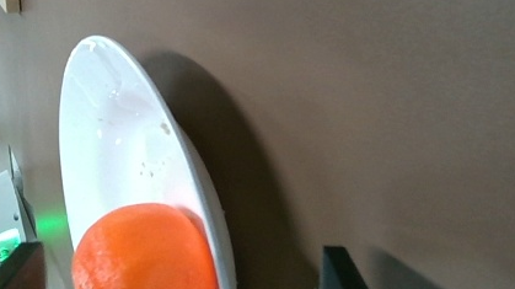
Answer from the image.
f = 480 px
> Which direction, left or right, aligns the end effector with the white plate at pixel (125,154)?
left
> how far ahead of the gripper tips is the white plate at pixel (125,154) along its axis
roughly 12.3 centimetres
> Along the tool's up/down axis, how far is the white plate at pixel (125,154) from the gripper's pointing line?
up: 0.3 centimetres
